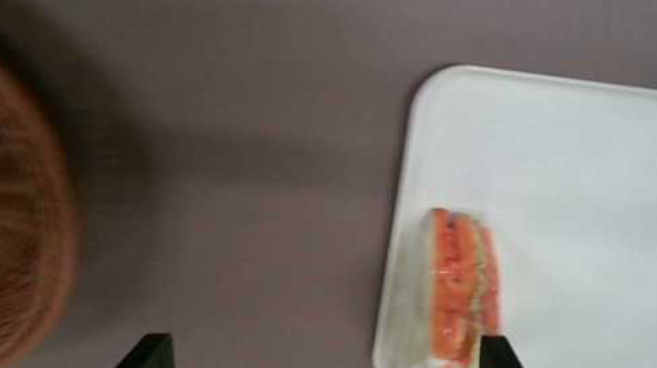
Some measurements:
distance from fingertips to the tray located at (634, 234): 30.3 centimeters
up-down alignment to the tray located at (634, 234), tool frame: 2.9 centimeters down
